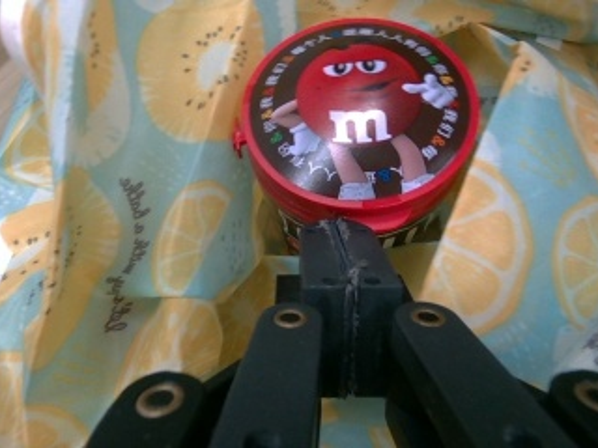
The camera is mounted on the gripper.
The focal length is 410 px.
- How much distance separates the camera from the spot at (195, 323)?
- Approx. 10.5 cm
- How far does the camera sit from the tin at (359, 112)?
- Approx. 10.6 cm
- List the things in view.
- A round red-rimmed M&M's container, a blue and yellow fruit-patterned cloth, and a black gripper.
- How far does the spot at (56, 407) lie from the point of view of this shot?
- Approx. 10.8 cm
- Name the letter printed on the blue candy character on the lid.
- The character is red, and the letter is m.
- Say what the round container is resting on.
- A fruit-patterned cloth
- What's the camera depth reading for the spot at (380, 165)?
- Approx. 9.7 cm
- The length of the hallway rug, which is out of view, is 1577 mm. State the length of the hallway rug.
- 1577 mm
